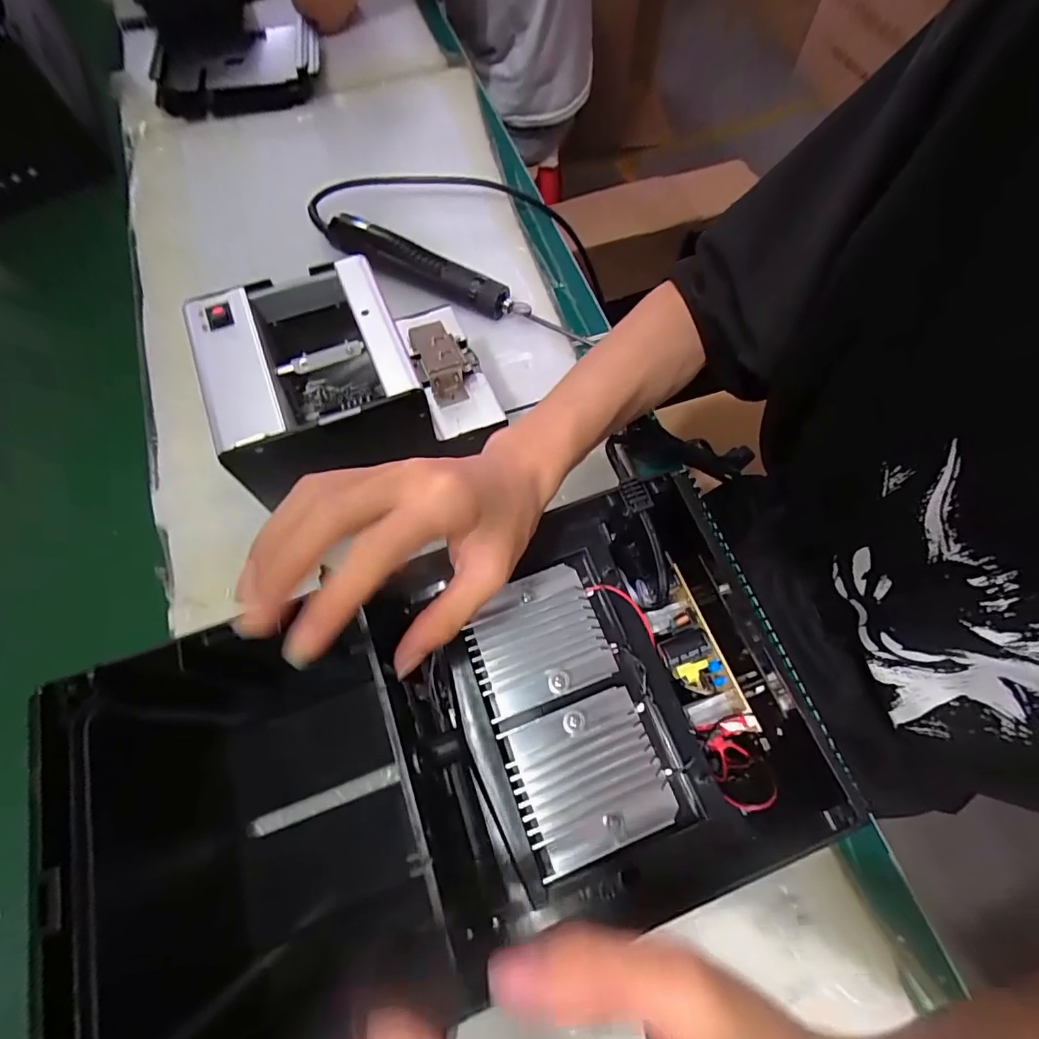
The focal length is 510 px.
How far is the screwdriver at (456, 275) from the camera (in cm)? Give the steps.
Edges: (327, 225), (592, 345)
Actual size across the view ~ 28.6 cm
Size in pixels = sqrt((592 - 327)**2 + (345 - 225)**2) = 291 px
Depth = focal length * actual size / size in pixels = 510 * 28.6 / 291 = 50.1 cm
